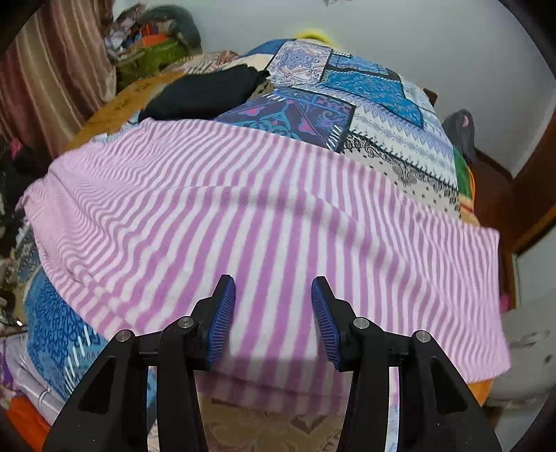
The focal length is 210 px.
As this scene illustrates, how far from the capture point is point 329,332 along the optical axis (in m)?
0.081

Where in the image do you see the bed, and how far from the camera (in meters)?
(382, 115), 0.312 meters

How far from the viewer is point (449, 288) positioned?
16.4 centimetres

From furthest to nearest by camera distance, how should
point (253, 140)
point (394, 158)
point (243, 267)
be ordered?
point (394, 158) > point (253, 140) > point (243, 267)

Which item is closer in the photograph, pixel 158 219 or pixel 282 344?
pixel 282 344

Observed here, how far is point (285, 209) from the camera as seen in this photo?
159 millimetres

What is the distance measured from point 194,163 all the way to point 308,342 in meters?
0.208

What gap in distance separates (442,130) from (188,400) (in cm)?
55.0

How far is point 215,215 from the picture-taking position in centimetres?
15.7

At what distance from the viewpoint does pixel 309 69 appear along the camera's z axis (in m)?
0.480

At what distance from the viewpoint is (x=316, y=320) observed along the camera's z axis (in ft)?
0.381

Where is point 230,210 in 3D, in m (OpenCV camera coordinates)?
(-0.031, -0.015, 0.159)

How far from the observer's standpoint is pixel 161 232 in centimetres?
15.5

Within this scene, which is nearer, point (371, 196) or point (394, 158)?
point (371, 196)

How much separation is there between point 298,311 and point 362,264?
63mm

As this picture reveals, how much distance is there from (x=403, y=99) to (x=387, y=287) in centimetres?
46.1

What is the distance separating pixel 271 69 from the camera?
1.634ft

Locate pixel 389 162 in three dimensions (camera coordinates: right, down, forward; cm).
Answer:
(18.1, -10.5, 28.0)
